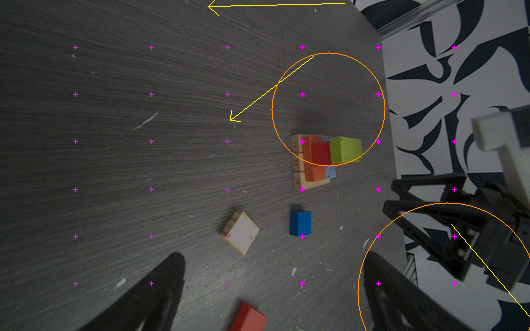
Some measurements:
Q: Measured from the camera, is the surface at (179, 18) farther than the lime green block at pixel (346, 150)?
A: no
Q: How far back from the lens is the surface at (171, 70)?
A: About 17.1 centimetres.
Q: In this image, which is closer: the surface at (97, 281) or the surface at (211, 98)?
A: The surface at (97, 281).
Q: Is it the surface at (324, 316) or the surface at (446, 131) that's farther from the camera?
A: My answer is the surface at (446, 131).
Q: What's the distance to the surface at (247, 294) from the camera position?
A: Approximately 20.3 centimetres.
